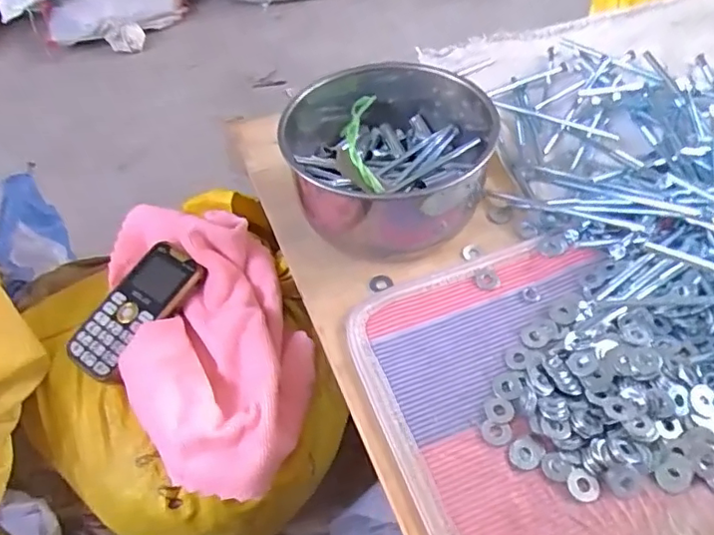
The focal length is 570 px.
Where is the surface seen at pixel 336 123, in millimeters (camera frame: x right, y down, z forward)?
(-18, -130, 518)

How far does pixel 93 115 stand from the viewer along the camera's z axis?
135.3 cm

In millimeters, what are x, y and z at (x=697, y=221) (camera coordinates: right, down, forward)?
(260, -35, 439)

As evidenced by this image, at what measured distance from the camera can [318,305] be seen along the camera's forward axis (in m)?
0.44

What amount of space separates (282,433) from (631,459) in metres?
0.23

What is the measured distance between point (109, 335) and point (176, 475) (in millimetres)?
129

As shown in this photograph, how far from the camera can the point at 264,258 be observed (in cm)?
50.5

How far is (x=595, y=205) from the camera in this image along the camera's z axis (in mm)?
475

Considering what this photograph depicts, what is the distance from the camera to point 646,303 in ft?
1.35

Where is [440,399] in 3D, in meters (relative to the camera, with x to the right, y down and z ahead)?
(0.055, 0.088, 0.381)

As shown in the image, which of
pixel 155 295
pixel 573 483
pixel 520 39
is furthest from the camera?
pixel 520 39

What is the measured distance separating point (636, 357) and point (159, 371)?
35.4 cm

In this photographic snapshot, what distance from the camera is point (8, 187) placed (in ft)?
2.37

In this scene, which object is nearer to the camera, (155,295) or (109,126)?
(155,295)

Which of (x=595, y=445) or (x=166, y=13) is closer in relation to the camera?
(x=595, y=445)

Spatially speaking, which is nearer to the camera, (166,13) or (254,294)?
(254,294)

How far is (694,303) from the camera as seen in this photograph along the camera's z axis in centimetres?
40.2

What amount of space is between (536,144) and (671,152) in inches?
4.56

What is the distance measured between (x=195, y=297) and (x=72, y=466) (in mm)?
169

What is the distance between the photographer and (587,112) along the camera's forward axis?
0.57m

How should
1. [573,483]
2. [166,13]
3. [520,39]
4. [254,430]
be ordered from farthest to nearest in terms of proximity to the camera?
[166,13], [520,39], [254,430], [573,483]

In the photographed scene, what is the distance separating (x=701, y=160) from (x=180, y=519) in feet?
1.65

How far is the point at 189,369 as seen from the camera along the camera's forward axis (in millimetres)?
461
